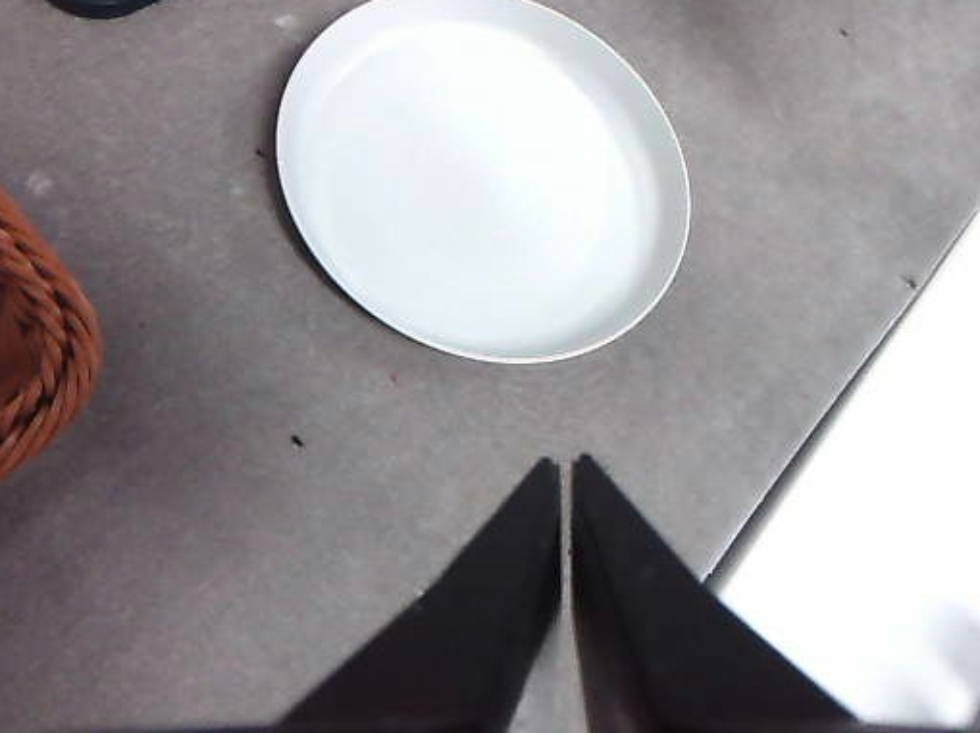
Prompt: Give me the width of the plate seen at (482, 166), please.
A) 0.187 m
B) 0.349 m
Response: A) 0.187 m

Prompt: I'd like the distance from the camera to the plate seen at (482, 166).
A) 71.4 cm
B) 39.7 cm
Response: B) 39.7 cm

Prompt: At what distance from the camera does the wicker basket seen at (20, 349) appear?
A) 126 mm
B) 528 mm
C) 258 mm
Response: C) 258 mm

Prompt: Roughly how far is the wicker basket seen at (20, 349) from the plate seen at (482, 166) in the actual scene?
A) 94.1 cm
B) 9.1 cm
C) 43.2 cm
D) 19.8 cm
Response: D) 19.8 cm

